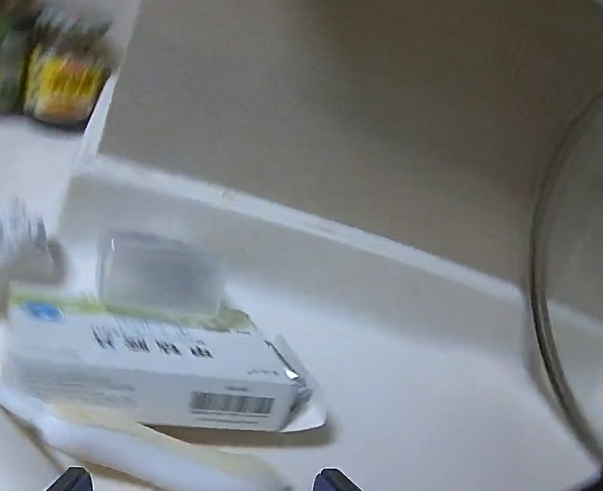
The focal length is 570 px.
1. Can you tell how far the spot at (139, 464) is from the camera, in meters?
0.196 meters
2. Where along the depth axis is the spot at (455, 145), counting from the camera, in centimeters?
34.3 centimeters
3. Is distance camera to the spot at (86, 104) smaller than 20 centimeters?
no
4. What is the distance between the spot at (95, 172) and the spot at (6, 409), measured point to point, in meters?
0.157 meters
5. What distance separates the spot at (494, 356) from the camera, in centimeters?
42.1 centimeters
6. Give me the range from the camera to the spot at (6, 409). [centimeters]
17.8 centimeters
